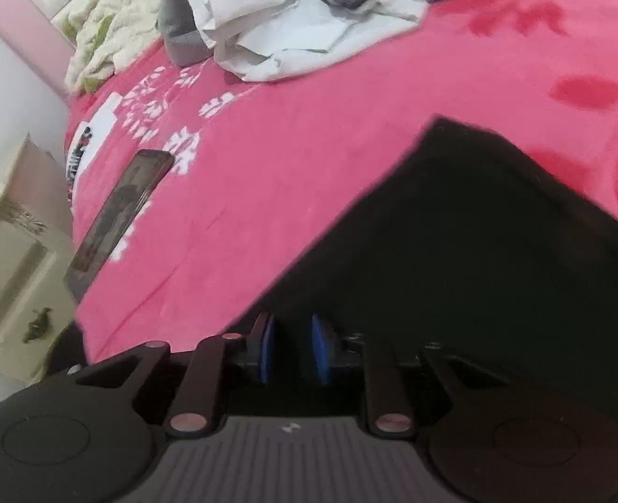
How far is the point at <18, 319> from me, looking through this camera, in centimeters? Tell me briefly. The point at <18, 319> is at a depth of 66.0 centimeters.
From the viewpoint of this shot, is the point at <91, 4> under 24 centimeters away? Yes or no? No
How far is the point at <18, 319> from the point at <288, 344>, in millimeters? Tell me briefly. Between the point at <18, 319> and the point at <288, 344>, the distance is 919 millimeters.
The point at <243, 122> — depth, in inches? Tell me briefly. The distance between the lens and the point at <243, 122> is 10.5 inches.
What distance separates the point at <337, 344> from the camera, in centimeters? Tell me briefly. The estimated depth of the point at <337, 344> from the camera is 9.7 centimeters.
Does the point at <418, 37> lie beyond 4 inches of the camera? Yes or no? Yes
